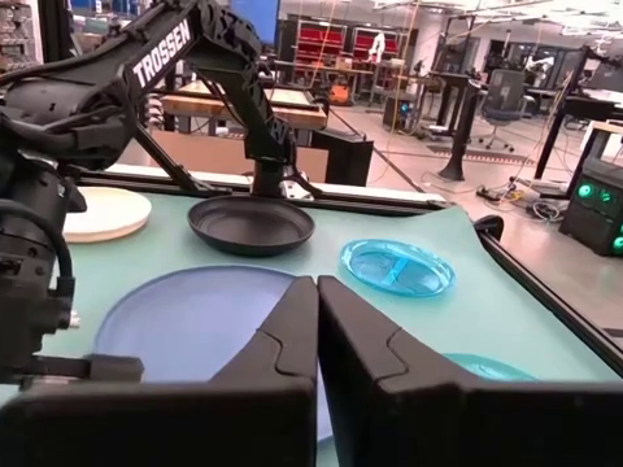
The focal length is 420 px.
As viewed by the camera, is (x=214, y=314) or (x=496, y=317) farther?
(x=496, y=317)

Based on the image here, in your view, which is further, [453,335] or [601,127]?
[601,127]

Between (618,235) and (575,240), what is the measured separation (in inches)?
12.00

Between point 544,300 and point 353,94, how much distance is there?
469.2cm

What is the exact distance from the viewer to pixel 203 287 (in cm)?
47.9

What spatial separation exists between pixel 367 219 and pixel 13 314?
63.9cm

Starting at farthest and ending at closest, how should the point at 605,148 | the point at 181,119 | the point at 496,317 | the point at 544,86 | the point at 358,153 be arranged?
the point at 544,86
the point at 605,148
the point at 358,153
the point at 181,119
the point at 496,317

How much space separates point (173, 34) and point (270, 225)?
36.7cm

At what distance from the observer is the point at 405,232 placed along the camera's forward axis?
740 mm

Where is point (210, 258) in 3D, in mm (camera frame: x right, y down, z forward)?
(-137, 34, 559)

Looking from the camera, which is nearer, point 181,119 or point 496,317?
point 496,317

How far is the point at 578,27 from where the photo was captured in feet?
13.480

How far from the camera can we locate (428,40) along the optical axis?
15.146 ft

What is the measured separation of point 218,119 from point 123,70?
68.60 inches

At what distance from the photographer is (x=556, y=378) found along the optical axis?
442 mm

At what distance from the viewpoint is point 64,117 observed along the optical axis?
0.809 feet

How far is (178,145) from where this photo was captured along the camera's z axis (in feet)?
6.064

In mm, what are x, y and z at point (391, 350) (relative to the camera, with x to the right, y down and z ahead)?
(12, 19, 68)

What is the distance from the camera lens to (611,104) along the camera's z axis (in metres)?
3.560

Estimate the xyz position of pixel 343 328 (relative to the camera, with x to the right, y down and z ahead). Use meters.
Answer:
(0.005, 0.017, 0.077)

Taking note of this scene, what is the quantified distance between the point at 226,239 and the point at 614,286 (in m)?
2.931

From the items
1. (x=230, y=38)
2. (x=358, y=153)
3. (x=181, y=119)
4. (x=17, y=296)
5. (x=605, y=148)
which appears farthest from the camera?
(x=605, y=148)

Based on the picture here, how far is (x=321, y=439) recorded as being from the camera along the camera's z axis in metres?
0.312
